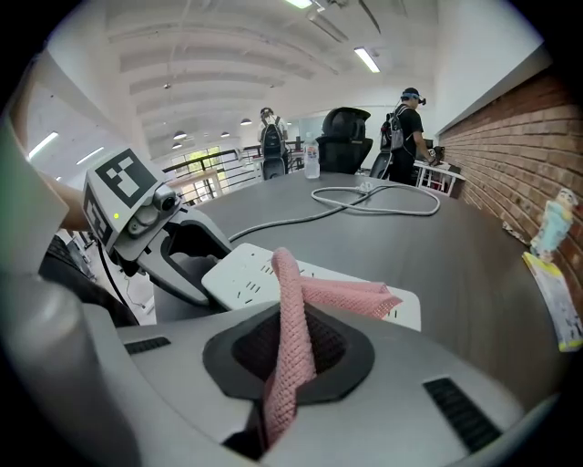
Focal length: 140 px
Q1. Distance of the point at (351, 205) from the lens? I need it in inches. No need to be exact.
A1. 12 inches from the camera.

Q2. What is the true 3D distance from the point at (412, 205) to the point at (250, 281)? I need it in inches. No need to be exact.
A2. 17 inches or so.

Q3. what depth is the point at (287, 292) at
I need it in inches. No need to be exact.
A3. The point at (287, 292) sits about 4 inches away.

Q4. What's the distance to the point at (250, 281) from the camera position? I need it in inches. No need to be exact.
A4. Depth: 5 inches.

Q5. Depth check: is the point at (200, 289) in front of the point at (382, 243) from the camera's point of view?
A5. Yes.

